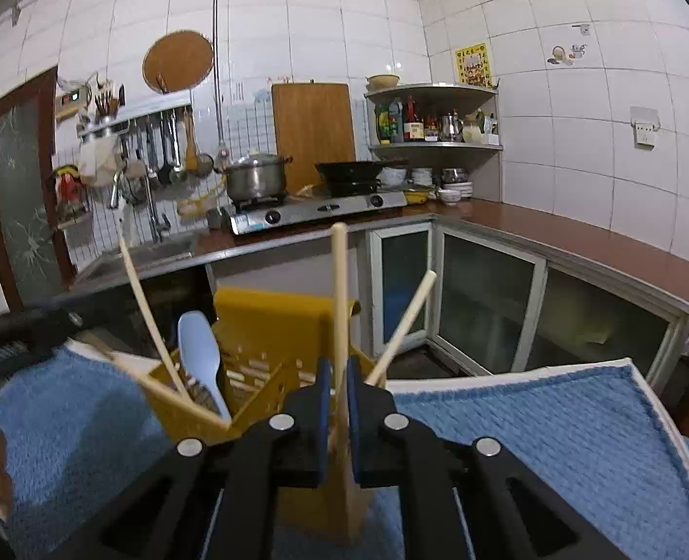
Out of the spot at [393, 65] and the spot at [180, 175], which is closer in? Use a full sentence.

Between the spot at [393, 65] and the spot at [180, 175], the one more in the foreground is the spot at [180, 175].

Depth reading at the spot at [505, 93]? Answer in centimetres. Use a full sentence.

The spot at [505, 93] appears at a camera distance of 121 cm.

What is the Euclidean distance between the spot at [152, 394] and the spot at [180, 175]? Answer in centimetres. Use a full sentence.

The spot at [152, 394] and the spot at [180, 175] are 127 cm apart.

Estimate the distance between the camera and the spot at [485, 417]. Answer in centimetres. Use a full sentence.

The camera sees the spot at [485, 417] at a depth of 27 cm.

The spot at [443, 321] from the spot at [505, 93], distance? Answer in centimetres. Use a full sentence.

The Euclidean distance from the spot at [443, 321] to the spot at [505, 93] measures 127 cm.

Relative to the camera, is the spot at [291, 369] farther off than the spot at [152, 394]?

yes

